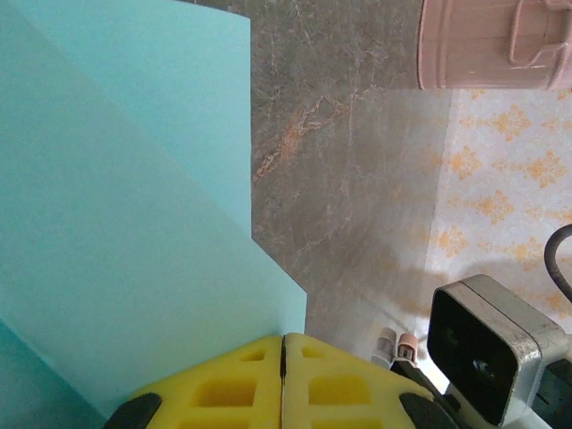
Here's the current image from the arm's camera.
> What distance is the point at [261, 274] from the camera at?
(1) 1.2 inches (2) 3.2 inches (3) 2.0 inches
(2)
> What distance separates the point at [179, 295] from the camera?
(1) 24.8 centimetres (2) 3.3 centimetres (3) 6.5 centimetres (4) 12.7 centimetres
(3)
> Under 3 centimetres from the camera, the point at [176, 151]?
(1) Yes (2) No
(2)
